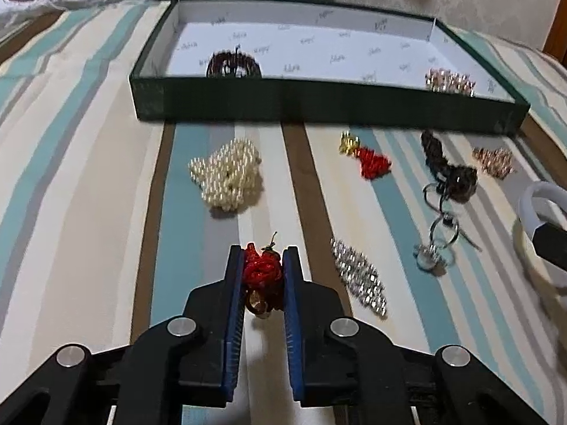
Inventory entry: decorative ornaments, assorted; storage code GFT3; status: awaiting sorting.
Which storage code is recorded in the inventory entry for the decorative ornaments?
Storage code GFT3

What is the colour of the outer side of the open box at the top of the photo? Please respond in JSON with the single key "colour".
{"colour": "dark green"}

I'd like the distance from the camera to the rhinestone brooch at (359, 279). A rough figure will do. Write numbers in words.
One hundred fifty-nine millimetres.

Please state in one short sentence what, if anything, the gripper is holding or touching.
The gripper is holding a small red and gold beaded ornament between its jaws.

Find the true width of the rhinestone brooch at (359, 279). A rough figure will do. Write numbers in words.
Seventeen millimetres.

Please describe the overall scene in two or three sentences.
A two-jawed gripper reaches over a surface covered with a striped cloth on which several small decorative ornaments are scattered. An open box with a pale, printed interior stands beyond them, with further ornaments inside it.

